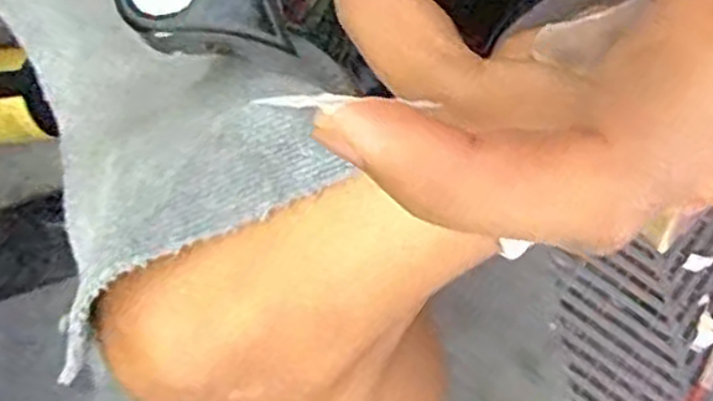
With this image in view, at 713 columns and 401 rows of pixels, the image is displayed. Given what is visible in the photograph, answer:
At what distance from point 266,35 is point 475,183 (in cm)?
14.5

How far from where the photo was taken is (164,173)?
11.11 inches

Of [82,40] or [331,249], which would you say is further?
[82,40]

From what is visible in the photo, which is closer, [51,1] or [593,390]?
[51,1]

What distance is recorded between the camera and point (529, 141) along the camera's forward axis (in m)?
0.120

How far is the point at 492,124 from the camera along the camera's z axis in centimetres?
14.9

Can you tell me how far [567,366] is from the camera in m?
0.706

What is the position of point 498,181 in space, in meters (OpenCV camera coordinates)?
(0.020, -0.003, 0.118)

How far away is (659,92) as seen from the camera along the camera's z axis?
0.402ft

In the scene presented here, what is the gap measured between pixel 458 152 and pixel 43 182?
742 millimetres

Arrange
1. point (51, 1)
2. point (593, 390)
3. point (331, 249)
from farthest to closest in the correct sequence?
1. point (593, 390)
2. point (51, 1)
3. point (331, 249)

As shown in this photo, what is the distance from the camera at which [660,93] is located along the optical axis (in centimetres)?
12.2

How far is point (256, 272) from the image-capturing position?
10.73 inches

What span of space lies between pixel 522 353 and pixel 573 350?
43 mm

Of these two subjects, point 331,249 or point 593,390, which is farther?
point 593,390

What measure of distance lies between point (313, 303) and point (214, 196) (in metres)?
0.046

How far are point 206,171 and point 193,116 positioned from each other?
26 millimetres

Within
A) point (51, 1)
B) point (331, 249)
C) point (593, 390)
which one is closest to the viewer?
point (331, 249)

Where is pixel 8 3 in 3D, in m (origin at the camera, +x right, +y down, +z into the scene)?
(-0.154, -0.091, 0.412)

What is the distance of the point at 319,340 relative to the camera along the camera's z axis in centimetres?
28.8

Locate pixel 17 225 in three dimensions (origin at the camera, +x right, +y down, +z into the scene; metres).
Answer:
(-0.290, 0.019, 0.819)

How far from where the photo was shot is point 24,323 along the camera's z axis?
814 mm
